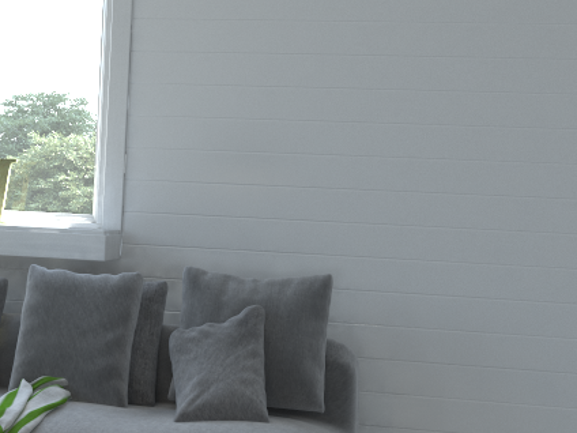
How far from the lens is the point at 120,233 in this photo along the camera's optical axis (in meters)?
5.51

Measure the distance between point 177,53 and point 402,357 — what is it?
169 cm

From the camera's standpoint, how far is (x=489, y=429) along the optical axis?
536 centimetres

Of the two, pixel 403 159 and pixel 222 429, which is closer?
pixel 222 429

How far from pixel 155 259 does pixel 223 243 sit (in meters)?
0.32

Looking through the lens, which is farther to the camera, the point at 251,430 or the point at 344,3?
the point at 344,3

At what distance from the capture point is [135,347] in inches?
197

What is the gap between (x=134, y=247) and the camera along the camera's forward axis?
552cm

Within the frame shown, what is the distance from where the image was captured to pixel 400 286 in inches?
213

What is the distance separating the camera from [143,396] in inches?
195

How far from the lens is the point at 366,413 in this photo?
542 cm

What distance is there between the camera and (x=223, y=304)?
500 centimetres

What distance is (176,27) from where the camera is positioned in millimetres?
5495

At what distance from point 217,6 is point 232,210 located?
3.04 ft

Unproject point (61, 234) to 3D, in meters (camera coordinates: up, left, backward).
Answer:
(-0.08, 1.00, -5.25)

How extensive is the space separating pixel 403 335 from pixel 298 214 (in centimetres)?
70

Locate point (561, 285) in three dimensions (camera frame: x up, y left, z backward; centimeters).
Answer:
(-29, -115, -533)

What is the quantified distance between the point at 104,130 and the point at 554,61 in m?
2.00

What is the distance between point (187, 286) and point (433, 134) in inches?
50.2

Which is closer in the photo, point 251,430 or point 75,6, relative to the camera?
point 251,430

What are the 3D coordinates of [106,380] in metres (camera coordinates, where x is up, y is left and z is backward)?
(-0.66, 0.73, -4.80)
